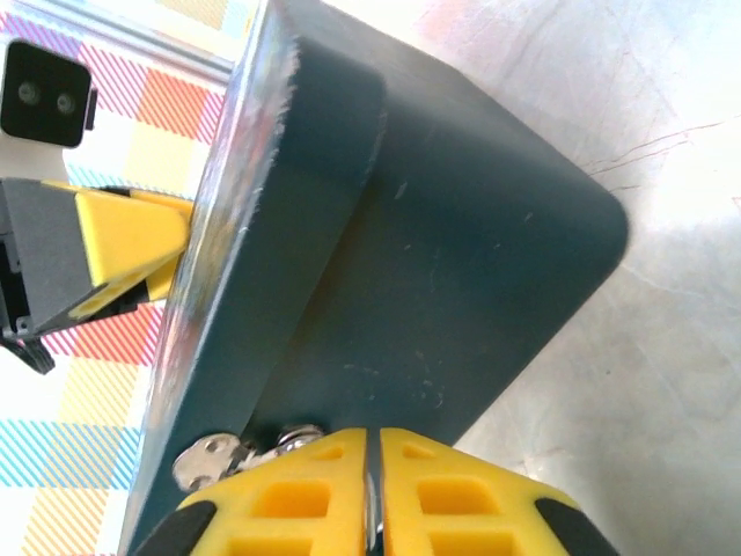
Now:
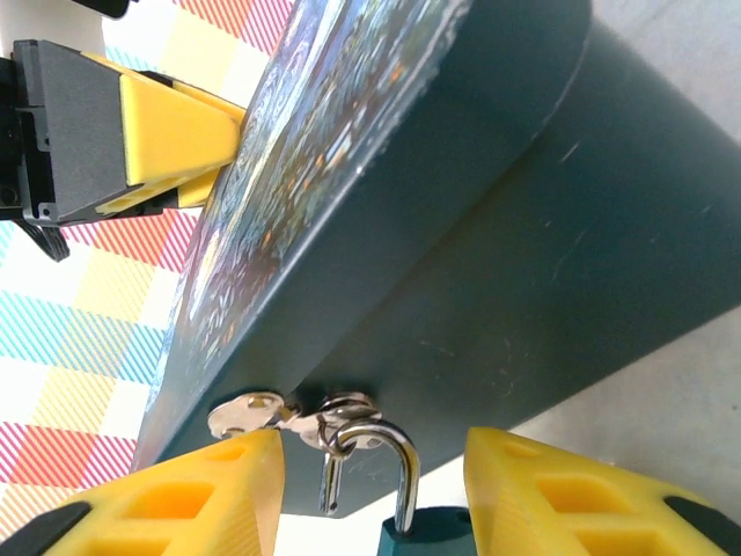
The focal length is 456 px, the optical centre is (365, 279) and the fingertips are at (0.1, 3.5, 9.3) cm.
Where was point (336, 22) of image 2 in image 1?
[238, 121]
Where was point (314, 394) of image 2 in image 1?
[270, 433]
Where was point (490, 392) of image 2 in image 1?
[424, 404]
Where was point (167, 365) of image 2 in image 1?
[144, 441]
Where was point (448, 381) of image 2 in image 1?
[383, 399]
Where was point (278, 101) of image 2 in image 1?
[211, 189]
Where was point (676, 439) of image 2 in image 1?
[576, 411]
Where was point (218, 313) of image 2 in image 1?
[173, 374]
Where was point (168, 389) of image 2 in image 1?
[145, 462]
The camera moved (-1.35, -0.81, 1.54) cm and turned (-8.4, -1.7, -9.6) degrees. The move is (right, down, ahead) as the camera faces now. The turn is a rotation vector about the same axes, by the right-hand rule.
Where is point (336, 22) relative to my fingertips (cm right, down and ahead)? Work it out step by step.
In image 1: (238, 121)
Lens distortion: small
Corrected for the turn = (238, 121) rotated by (8.4, 1.7, 9.6) degrees = (280, 24)
Disparity in x = 280 - 336 = -56 px
Pixels from centre = 280 - 365 = -85 px
Depth = (focal length · move right - pixels from centre · move ahead) / disparity = (456 · (-1.35) - (-85) · 1.54) / (-56) = (-615.6 - (-130.9)) / (-56) = -484.7 / (-56) = 8.7 cm
Right of the camera = (x - centre x) · depth / focal length = (336 - 365) · 8.7 / 456 = -0.6 cm
Down from the camera = (y - centre y) · depth / focal length = (22 - 279) · 8.7 / 456 = -4.9 cm
From the fingertips = (right, down, depth) - fingertips = (-0.6, -4.9, 8.7) - (0.1, 3.5, 9.3) = (-0.7, -8.4, -0.6) cm
Is that point where the fingertips would close? no
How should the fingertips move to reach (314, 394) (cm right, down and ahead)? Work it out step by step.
In image 1: (270, 433)
Lens distortion: small
Corrected for the turn = (270, 433) rotated by (8.4, 1.7, 9.6) degrees = (269, 345)
Disparity in y = 345 - 394 = -49 px
Pixels from centre = 345 - 279 = 66 px
Depth = (focal length · move down - pixels from centre · move ahead) / disparity = (456 · (-0.81) - 66 · 1.54) / (-49) = (-369.36 - 101.64) / (-49) = -471 / (-49) = 9.6 cm
Right of the camera = (x - centre x) · depth / focal length = (314 - 365) · 9.6 / 456 = -1.1 cm
Down from the camera = (y - centre y) · depth / focal length = (394 - 279) · 9.6 / 456 = 2.4 cm
From the fingertips = (right, down, depth) - fingertips = (-1.1, 2.4, 9.6) - (0.1, 3.5, 9.3) = (-1.2, -1.1, 0.3) cm
Is that point where the fingertips would close? maybe
